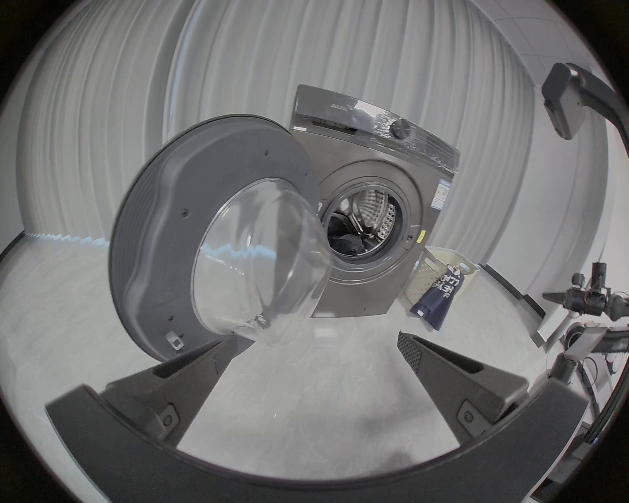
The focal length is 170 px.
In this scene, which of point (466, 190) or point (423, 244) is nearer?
point (423, 244)

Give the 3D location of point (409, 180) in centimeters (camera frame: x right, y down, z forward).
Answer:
(31.0, -22.9, 48.7)

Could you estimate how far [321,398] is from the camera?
18.21 inches

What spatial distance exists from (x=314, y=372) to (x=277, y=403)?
17.1 centimetres

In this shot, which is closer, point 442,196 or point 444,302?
point 442,196

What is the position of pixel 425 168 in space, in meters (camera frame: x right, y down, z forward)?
(0.359, -0.270, 0.459)

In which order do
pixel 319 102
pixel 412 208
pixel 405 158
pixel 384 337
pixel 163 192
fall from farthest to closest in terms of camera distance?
pixel 384 337
pixel 412 208
pixel 405 158
pixel 319 102
pixel 163 192

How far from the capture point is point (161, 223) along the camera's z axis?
117 millimetres

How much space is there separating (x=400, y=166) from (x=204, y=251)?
54.1 cm

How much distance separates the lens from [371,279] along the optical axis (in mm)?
677

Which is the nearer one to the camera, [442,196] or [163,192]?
[163,192]

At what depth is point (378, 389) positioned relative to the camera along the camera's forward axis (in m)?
0.508

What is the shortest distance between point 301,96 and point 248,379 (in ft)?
2.800

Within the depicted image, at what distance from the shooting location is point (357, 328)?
2.495 ft

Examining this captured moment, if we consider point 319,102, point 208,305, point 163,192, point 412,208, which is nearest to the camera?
point 163,192

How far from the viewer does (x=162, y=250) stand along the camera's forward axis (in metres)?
0.124

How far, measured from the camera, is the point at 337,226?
0.855m

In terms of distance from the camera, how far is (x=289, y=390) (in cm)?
46.9

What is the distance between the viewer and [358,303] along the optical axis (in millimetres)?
744

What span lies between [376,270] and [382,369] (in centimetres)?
42.3

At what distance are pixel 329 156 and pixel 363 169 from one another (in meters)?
0.110

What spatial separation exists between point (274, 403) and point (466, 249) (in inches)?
87.41

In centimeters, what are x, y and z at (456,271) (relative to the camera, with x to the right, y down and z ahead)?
(72.7, 10.5, 70.6)
